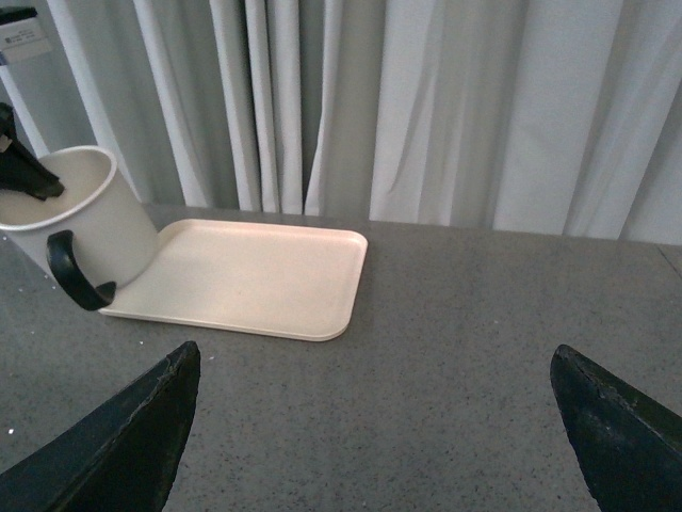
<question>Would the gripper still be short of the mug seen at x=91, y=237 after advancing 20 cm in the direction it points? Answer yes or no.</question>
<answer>Yes</answer>
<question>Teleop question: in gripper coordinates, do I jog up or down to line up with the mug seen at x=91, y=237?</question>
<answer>Down</answer>
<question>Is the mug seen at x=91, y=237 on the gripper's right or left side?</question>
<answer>Left</answer>
